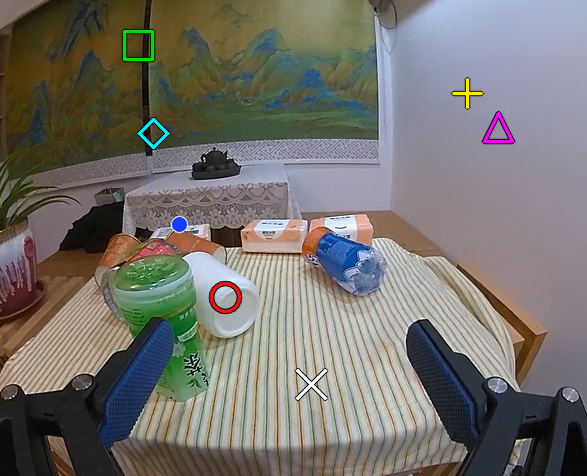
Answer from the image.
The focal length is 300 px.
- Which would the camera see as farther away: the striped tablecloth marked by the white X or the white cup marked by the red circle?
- The white cup
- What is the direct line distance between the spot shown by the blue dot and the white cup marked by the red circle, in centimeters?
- 100.8 cm
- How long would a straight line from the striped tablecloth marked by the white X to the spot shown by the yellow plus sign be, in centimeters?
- 122.4 cm
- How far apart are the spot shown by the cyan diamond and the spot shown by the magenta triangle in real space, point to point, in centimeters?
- 187.7 cm
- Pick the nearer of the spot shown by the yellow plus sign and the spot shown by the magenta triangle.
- The spot shown by the magenta triangle
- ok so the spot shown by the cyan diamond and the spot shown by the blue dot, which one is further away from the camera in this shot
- The spot shown by the cyan diamond
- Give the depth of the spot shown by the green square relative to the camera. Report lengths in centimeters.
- 144.3 cm
